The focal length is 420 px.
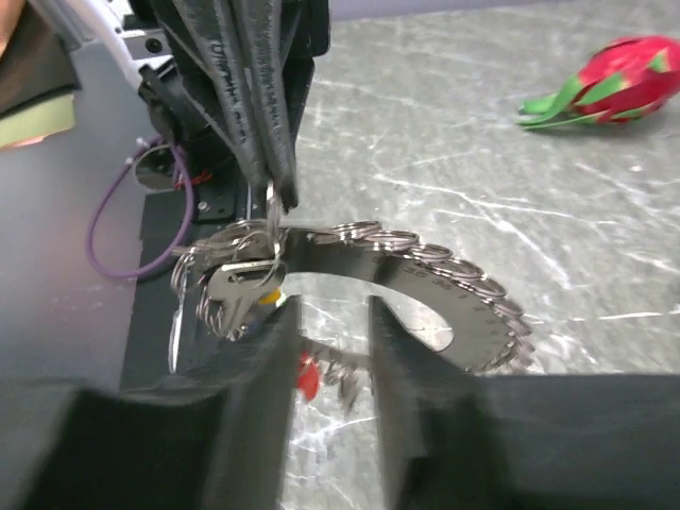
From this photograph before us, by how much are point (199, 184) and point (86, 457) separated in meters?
0.517

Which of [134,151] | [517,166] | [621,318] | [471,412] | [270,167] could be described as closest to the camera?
[471,412]

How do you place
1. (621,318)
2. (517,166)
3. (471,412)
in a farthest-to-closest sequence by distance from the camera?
(517,166), (621,318), (471,412)

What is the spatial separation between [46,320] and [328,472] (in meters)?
0.345

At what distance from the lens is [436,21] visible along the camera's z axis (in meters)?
0.641

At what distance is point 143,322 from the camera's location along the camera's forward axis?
443 mm

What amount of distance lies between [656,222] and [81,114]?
756 millimetres

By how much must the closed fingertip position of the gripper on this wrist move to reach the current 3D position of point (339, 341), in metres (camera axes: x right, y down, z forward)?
(-0.003, 0.072, 0.277)

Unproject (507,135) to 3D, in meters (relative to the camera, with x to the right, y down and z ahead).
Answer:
(0.204, -0.150, 0.531)

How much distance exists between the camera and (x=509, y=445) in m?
0.031

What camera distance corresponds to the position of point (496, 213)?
1.579 ft

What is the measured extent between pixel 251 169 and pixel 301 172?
418mm

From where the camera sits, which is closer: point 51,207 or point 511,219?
point 511,219

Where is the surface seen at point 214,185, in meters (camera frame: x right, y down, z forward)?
(-0.164, -0.083, 0.512)

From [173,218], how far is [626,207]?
1.733ft

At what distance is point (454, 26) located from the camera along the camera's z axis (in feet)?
2.077

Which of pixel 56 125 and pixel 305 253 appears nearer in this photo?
pixel 305 253

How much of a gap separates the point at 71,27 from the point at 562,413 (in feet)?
2.748

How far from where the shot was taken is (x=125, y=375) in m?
0.418

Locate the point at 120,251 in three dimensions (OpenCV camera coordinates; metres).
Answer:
(-0.265, -0.002, 0.484)

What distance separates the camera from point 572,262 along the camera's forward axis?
0.448 meters

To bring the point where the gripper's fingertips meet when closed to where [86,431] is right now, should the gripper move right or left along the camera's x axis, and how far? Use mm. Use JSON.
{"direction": "left", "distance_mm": 16}

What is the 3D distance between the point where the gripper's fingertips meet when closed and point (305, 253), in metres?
0.024

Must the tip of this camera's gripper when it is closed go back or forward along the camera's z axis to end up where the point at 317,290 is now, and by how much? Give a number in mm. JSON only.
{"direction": "forward", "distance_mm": 303}

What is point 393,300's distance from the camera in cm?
44.2

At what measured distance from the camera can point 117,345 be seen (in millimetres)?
433
